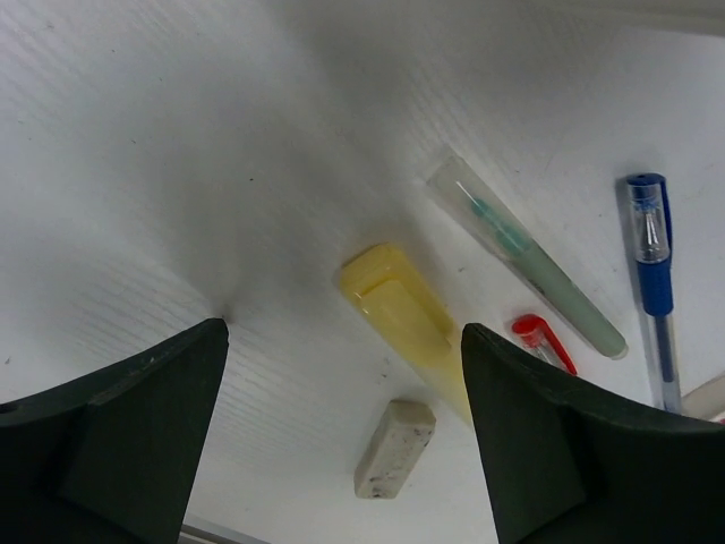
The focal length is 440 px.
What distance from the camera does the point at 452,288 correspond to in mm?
158

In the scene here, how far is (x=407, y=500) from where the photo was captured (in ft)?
0.759

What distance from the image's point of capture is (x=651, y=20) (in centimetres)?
11.9

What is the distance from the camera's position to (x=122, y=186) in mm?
119

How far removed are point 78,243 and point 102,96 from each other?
0.043 meters

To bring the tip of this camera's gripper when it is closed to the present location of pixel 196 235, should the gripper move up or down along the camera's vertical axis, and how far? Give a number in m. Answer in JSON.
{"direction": "up", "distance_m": 0.030}

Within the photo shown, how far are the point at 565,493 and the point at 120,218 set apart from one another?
0.126 m

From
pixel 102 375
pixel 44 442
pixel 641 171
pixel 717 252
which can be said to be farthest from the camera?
pixel 717 252

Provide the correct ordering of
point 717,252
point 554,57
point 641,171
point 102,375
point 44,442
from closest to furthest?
point 44,442
point 102,375
point 554,57
point 641,171
point 717,252

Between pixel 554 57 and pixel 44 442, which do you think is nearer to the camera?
pixel 44 442

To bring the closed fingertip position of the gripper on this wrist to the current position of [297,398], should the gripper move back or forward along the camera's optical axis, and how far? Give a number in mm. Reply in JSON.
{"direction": "forward", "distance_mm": 26}

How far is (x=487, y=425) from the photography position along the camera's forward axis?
4.64 inches

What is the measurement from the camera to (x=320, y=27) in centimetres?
10.7

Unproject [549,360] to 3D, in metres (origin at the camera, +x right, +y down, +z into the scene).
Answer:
(0.079, 0.034, 0.180)

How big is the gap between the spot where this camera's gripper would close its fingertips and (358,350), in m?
0.021

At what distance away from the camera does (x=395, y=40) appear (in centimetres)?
11.1

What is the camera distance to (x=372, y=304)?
140mm

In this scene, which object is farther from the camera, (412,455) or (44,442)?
(412,455)

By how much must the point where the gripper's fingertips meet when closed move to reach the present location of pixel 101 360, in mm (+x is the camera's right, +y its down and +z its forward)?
(-82, 11, 0)

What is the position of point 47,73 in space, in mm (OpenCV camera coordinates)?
(-73, -48, 102)

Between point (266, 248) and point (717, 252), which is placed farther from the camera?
point (717, 252)

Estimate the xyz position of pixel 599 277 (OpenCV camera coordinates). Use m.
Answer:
(0.092, -0.001, 0.167)

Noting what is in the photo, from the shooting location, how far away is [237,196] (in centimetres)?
12.6

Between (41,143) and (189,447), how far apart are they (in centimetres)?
8.7

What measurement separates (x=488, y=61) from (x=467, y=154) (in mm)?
25

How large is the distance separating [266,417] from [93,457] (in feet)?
0.347

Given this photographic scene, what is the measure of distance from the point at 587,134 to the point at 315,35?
0.086m
